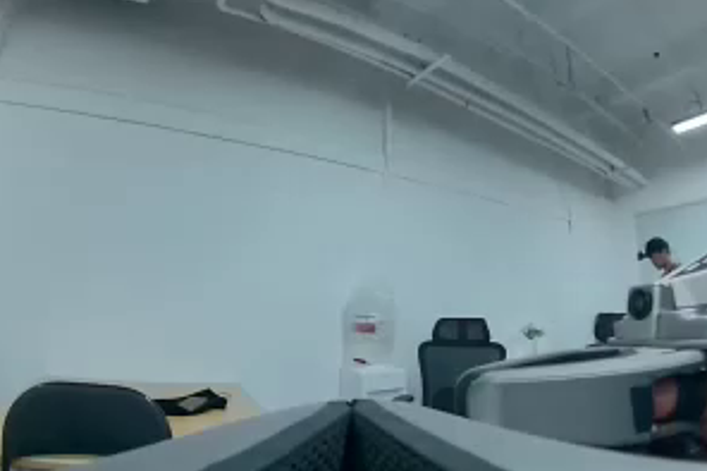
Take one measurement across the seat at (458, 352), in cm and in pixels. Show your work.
True size ≈ 59.9 cm
Edges: (423, 392), (485, 323)
Size in the image = √((485 − 423)² + (392 − 323)²) = 93 px
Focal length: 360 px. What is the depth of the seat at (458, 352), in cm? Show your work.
Depth = focal length × true size ÷ size in the image = 360 × 59.9 ÷ 93 = 231.9 cm
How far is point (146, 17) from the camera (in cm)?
201.1
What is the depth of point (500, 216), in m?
3.27
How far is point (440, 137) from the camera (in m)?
3.07
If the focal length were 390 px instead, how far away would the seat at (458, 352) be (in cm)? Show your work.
Depth = focal length × true size ÷ size in the image = 390 × 59.9 ÷ 93 = 251.2 cm
